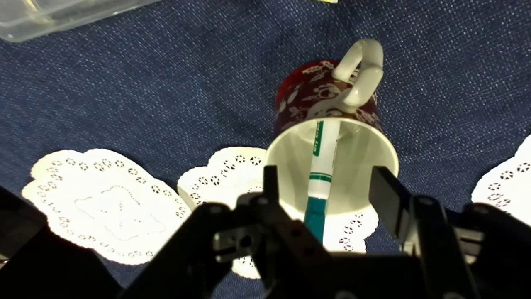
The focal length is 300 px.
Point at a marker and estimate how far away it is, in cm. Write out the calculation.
Position in the image: (325, 159)
Edges: (309, 179), (331, 182)
Apparent span = √((331 - 309)² + (182 - 179)²) = 22 px
True span ≈ 1.6 cm
Depth = focal length · true span / apparent span = 300 · 1.6 / 22 = 21.8 cm
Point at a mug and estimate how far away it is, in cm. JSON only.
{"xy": [305, 98], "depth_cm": 21.1}
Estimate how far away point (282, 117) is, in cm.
21.6
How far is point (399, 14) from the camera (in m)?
0.224
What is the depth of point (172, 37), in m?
0.253
